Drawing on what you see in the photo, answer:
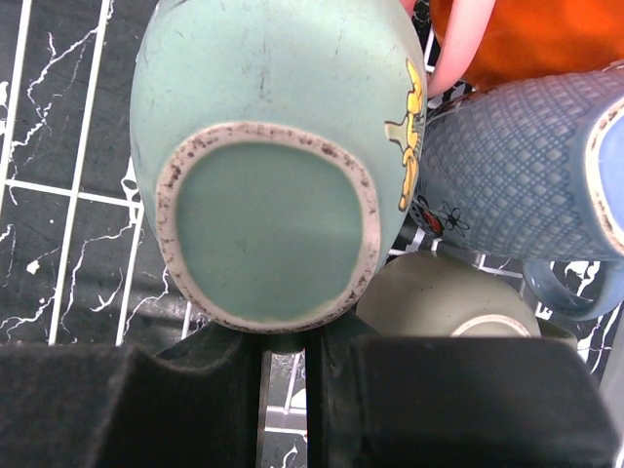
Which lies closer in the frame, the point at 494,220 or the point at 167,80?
the point at 167,80

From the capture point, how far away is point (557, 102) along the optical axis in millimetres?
100

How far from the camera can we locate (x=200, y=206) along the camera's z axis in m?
0.068

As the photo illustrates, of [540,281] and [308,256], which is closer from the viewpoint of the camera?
[308,256]

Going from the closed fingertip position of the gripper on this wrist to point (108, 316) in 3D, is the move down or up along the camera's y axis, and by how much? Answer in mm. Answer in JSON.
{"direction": "down", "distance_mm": 26}

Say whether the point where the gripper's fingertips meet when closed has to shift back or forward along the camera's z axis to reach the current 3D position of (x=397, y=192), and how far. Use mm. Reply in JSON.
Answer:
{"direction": "back", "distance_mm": 69}

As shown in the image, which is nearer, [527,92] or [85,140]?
[527,92]

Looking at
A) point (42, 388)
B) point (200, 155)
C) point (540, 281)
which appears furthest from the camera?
point (540, 281)

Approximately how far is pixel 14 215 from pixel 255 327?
0.180 metres

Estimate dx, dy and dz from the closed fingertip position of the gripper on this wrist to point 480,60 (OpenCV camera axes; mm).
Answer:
(75, -88, 3)

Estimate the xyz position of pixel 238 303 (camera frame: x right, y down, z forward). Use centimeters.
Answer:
(-1.5, 1.3, 7.8)

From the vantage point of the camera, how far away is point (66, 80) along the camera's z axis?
187 mm

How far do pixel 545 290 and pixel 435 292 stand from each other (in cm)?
6.2

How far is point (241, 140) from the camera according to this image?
0.064 m

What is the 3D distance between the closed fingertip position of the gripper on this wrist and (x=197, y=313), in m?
0.089

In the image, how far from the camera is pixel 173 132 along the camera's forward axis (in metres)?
0.069

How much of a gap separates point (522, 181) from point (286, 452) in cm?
20.9

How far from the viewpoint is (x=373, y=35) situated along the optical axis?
7.5 centimetres

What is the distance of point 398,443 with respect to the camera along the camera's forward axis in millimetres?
32

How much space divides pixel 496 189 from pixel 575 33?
0.054m

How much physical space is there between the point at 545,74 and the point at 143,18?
0.183 metres

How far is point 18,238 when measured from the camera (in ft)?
0.633

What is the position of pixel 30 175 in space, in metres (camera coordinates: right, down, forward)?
(-0.142, -0.031, 0.190)

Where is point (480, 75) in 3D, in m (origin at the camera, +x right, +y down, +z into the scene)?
(0.072, -0.069, 0.163)

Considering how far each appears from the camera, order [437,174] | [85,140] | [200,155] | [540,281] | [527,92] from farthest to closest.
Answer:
[85,140]
[540,281]
[437,174]
[527,92]
[200,155]

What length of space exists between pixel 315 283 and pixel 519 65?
0.125 m

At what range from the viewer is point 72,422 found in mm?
29
